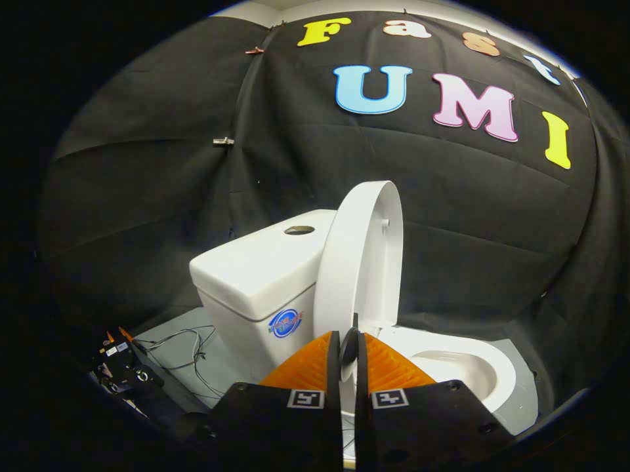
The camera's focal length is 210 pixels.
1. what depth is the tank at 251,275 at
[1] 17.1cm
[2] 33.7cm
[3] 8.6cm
1
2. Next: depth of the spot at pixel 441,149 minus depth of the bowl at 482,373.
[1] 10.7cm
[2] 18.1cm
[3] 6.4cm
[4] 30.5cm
4
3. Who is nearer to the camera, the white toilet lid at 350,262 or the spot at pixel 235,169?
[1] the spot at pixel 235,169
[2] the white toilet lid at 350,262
2
